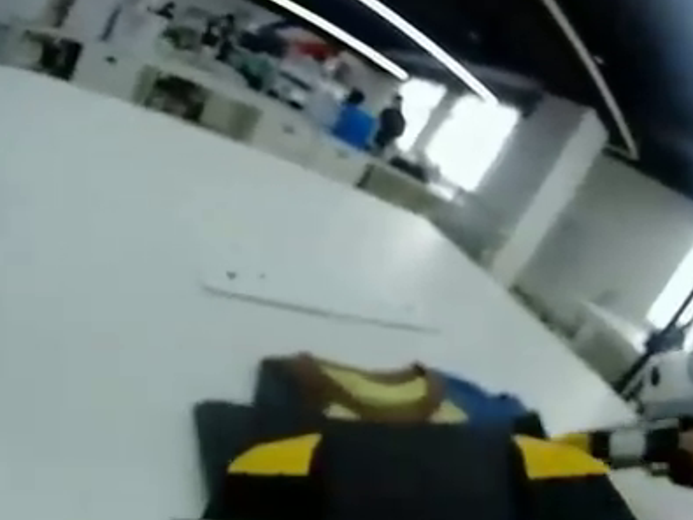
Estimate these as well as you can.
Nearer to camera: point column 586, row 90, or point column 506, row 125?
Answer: point column 586, row 90
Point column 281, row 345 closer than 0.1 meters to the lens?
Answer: Nope.
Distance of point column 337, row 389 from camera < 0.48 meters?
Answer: Yep.
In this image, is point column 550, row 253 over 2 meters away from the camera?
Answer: Yep.
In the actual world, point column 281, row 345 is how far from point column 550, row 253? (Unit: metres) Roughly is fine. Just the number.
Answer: 4.9
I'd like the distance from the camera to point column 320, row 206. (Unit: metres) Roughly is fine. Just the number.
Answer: 0.7
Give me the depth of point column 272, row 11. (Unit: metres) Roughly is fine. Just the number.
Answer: 4.9
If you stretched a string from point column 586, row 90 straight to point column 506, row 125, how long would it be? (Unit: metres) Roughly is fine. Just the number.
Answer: 1.4
